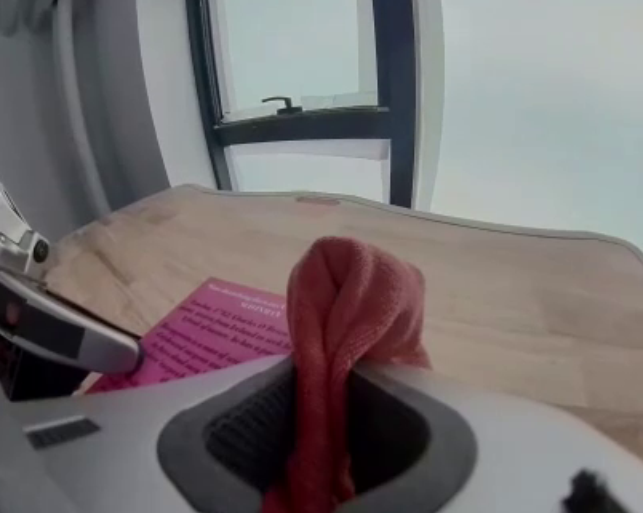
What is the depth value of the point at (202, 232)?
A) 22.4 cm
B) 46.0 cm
B
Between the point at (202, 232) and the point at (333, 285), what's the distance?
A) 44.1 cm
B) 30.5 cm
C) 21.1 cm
A
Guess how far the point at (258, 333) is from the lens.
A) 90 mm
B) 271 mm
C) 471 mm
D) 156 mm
D
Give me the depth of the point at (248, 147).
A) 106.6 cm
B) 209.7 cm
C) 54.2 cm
A
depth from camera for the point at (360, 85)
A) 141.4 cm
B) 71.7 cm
B
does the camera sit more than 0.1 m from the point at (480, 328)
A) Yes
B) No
A
